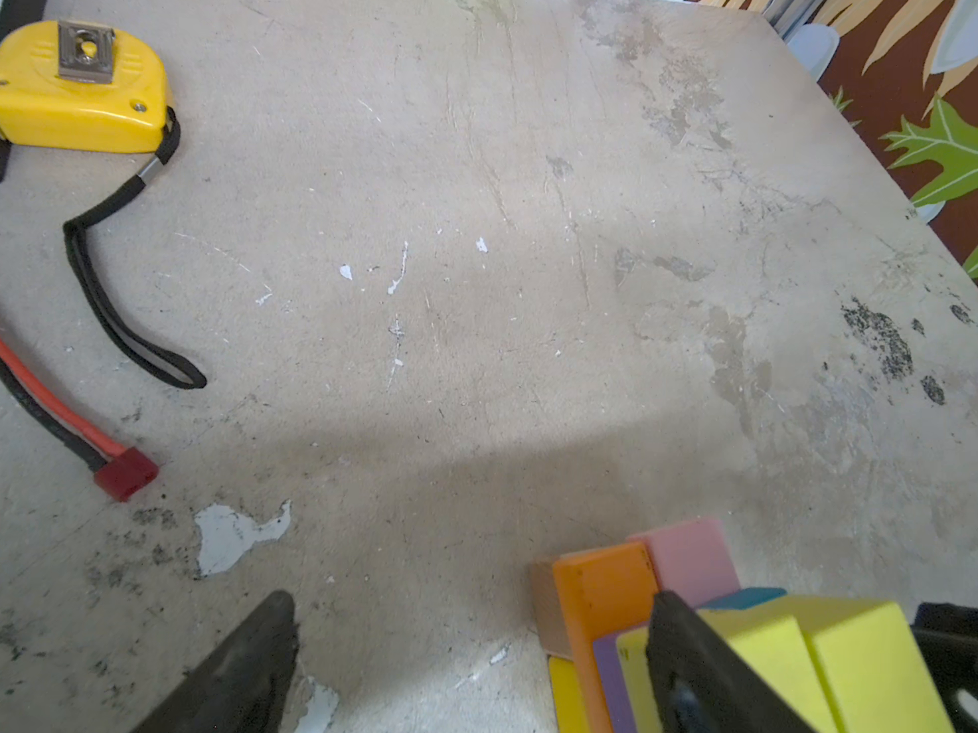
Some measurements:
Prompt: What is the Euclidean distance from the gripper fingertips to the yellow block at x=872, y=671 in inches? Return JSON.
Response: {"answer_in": 3.5}

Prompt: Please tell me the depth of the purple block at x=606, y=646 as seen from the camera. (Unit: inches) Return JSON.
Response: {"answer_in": 4.8}

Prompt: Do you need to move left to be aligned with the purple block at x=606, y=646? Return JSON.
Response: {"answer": false}

